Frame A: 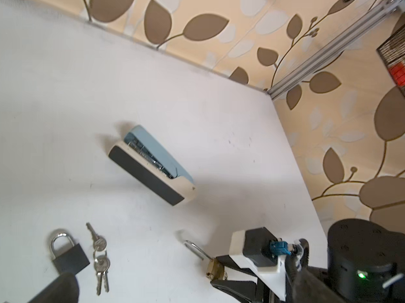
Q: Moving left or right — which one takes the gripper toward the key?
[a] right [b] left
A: [b] left
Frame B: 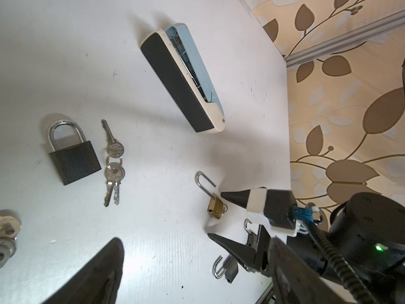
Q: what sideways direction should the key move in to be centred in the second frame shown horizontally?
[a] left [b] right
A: [b] right
